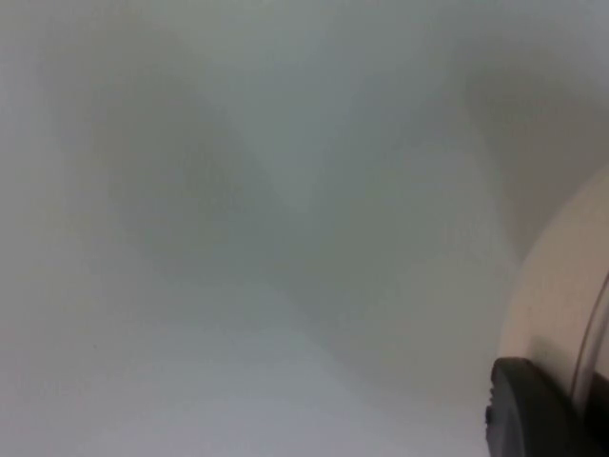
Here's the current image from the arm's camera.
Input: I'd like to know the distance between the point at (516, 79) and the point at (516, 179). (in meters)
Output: 0.038 m.
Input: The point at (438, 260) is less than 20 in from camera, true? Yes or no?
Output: Yes.
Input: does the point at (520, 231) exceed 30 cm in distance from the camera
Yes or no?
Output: No.
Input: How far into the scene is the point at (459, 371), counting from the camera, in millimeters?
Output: 234 mm.
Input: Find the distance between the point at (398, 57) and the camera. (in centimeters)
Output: 22.5 cm.
